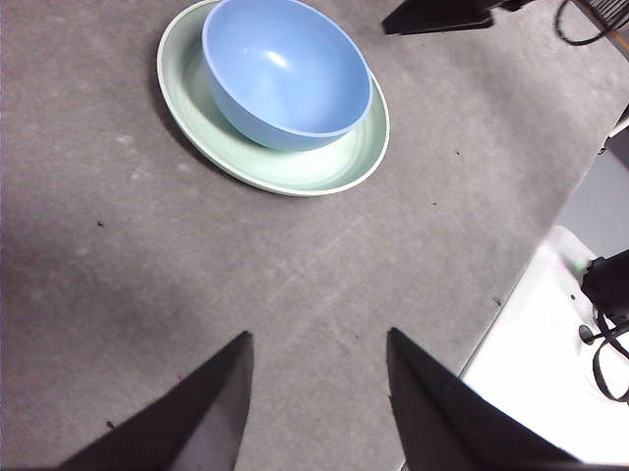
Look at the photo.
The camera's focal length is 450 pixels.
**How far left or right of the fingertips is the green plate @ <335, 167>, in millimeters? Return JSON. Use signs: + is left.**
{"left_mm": -11}

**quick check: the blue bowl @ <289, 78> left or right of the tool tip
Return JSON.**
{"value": "left"}

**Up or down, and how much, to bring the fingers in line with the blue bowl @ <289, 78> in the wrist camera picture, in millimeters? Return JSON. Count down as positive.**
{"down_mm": -64}

